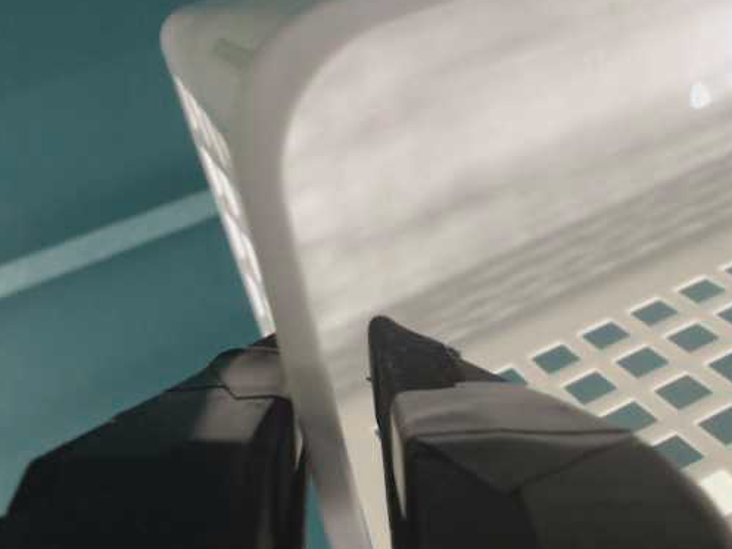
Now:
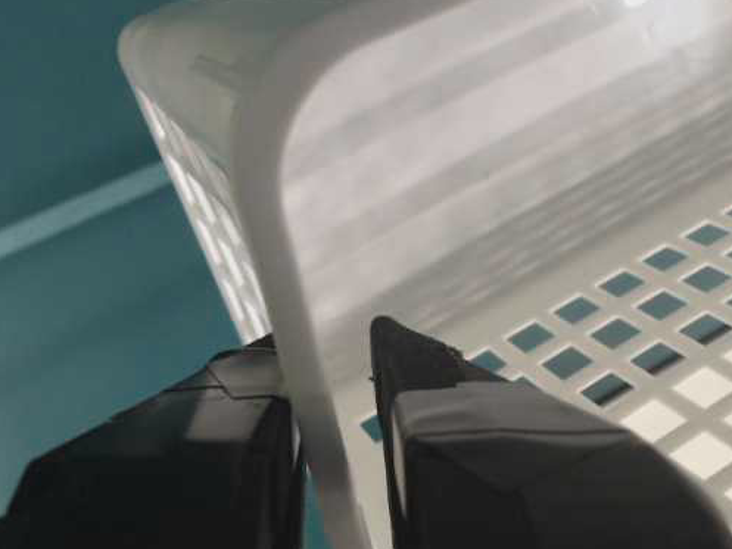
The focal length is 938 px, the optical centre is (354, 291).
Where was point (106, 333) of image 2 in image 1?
[126, 385]
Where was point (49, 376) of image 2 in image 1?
[56, 431]
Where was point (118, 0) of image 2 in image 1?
out of view
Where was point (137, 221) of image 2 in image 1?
[173, 258]
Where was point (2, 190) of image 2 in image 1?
[18, 215]
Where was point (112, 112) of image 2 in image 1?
[156, 130]
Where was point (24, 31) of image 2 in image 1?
[59, 28]
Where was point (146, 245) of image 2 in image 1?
[181, 286]
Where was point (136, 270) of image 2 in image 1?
[167, 314]
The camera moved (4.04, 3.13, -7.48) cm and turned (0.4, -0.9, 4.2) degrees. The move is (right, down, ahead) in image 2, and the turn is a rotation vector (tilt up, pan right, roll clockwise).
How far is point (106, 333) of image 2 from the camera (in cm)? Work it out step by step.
In image 1: (126, 385)
Lens distortion: small
With the camera's turn undone = (126, 385) rotated by (-0.4, 0.9, -4.2) degrees = (149, 407)
Disparity in y = 407 − 333 = 74 px
Pixels from centre = 407 − 291 = 116 px
Depth = (focal length × move down − pixels from centre × move ahead) / disparity = (938 × 3.13 − 116 × (-7.48)) / 74 = (2935.94 − (-867.68)) / 74 = 3803.62 / 74 = 51.4 cm
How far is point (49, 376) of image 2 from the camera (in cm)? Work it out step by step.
In image 1: (56, 431)
Lens distortion: small
With the camera's turn undone = (56, 431) rotated by (-0.4, 0.9, -4.2) degrees = (83, 458)
Disparity in y = 458 − 376 = 82 px
Pixels from centre = 458 − 291 = 167 px
Depth = (focal length × move down − pixels from centre × move ahead) / disparity = (938 × 3.13 − 167 × (-7.48)) / 82 = (2935.94 − (-1249.16)) / 82 = 4185.1 / 82 = 51.0 cm
